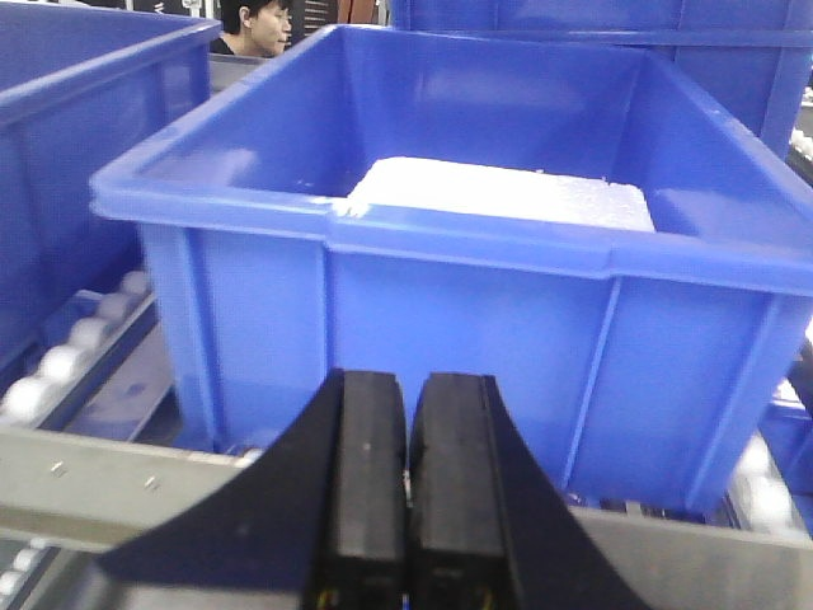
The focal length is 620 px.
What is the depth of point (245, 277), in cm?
30.9
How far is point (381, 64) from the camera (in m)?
0.699
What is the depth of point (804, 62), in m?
0.641
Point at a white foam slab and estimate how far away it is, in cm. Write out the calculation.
Position in the image: (496, 196)
Opposite edges: (355, 186), (645, 200)
Size in pixels = √((645 − 355)² + (200 − 186)²) = 290 px
Actual size ≈ 25.4 cm
Depth = focal length × actual size ÷ size in pixels = 620 × 25.4 ÷ 290 = 54.3 cm
